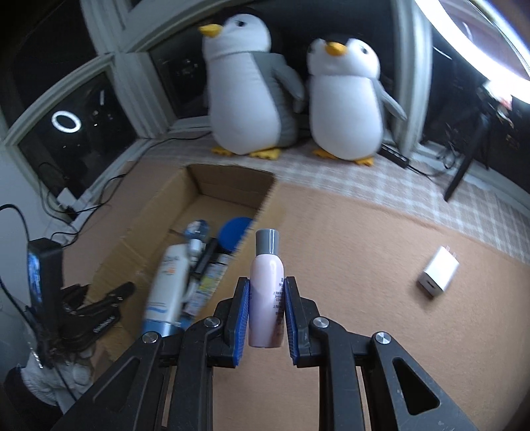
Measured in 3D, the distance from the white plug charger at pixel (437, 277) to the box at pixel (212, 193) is 13.0 in.
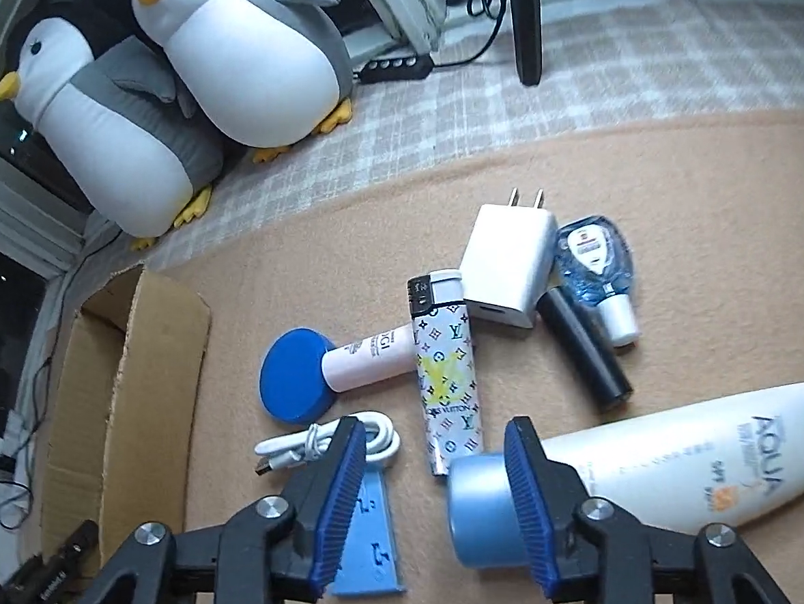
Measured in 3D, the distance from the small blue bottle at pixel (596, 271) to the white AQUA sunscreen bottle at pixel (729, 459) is 3.5 in.
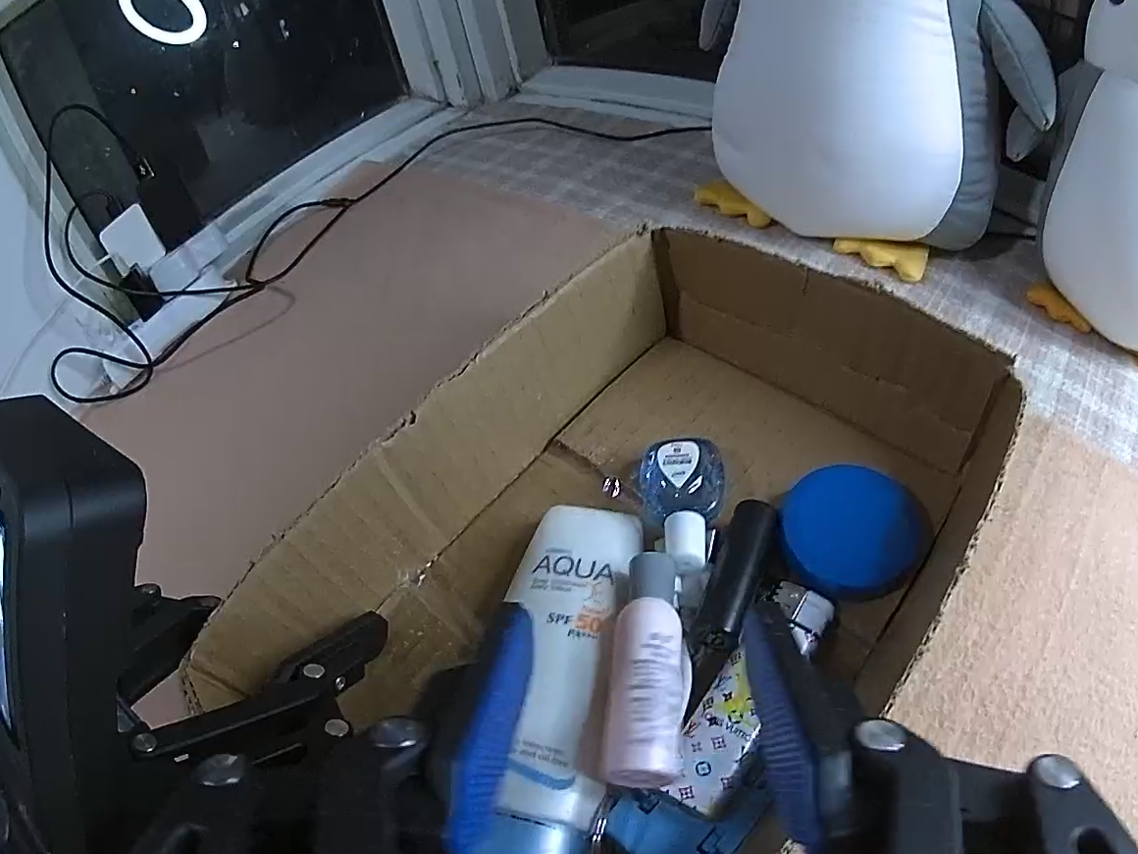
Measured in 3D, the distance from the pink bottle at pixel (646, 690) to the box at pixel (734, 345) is 6.5 in.
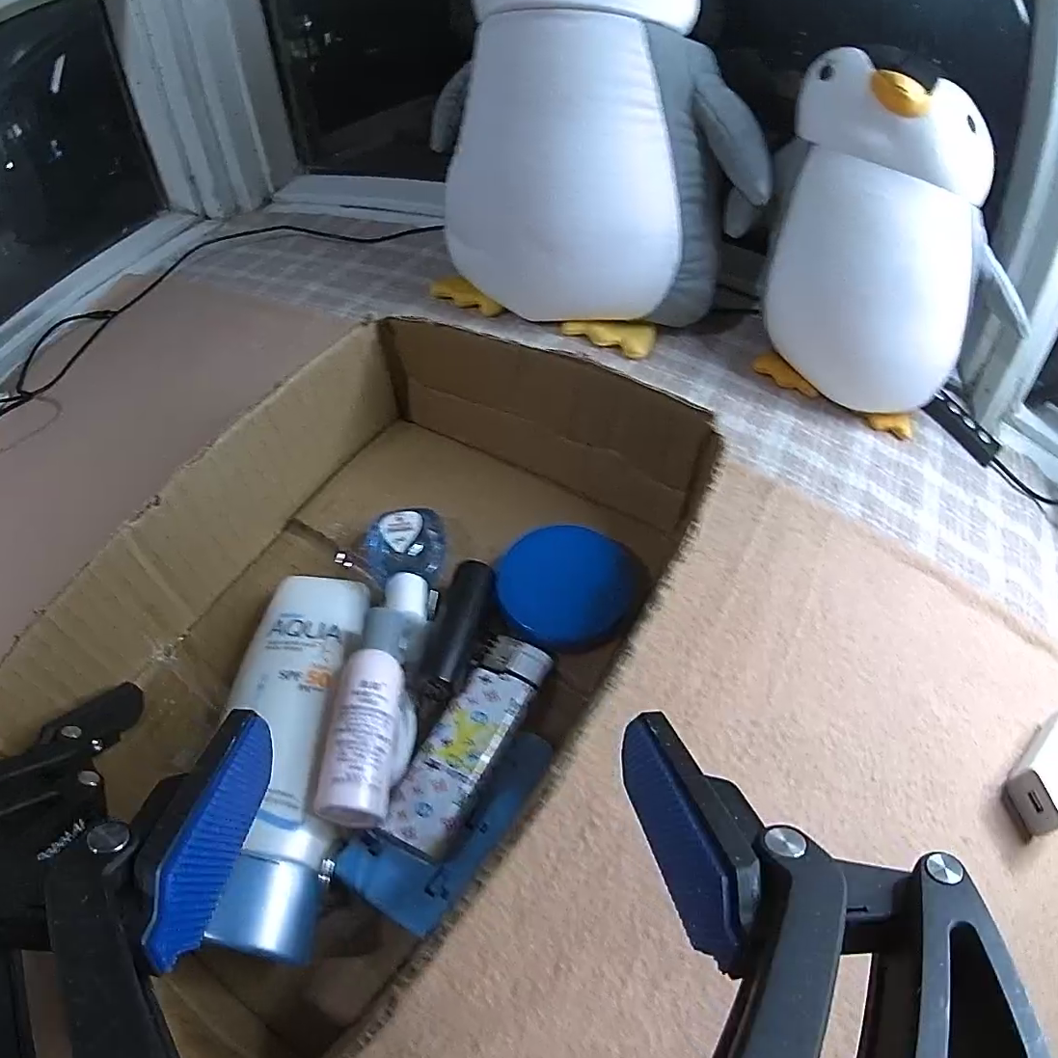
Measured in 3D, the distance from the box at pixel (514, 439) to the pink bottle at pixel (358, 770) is 6.5 in.
